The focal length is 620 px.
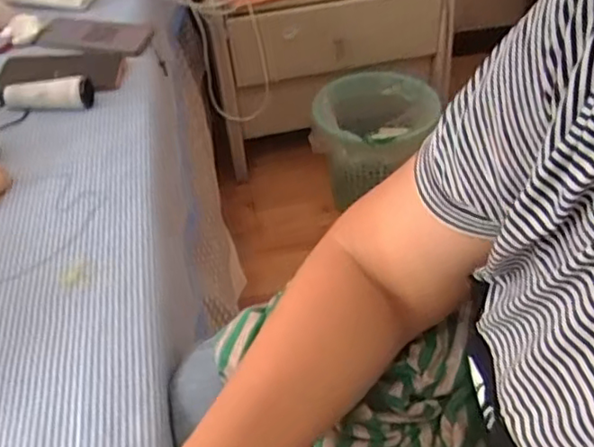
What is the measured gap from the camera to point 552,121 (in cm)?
28.8

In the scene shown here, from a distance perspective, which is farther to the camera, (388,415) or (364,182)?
(364,182)

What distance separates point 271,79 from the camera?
1.30m

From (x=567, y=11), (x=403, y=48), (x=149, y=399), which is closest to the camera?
(x=567, y=11)

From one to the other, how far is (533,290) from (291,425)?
6.31 inches

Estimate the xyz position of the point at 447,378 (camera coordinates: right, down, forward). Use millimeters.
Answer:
(103, 106, 425)

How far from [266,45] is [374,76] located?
23.4 centimetres

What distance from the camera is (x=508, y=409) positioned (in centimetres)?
32.0

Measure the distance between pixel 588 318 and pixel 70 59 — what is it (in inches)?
30.34

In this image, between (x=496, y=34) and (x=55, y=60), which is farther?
(x=496, y=34)

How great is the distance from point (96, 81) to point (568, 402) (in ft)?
2.30

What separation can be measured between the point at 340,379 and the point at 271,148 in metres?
1.10

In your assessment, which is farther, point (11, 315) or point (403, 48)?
point (403, 48)

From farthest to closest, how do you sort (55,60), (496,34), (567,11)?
1. (496,34)
2. (55,60)
3. (567,11)

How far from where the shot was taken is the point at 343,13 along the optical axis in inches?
50.45

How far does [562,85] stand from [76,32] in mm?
810

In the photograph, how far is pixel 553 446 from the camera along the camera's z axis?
11.68 inches

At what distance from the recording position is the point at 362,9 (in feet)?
4.28

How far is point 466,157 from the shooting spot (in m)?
0.34

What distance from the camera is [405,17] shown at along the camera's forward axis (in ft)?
4.51

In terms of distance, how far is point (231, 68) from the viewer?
124.1 centimetres

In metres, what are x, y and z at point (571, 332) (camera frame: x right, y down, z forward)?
(0.128, 0.051, 0.290)

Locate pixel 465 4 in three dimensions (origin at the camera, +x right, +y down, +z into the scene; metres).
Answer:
(0.459, -0.596, 1.691)
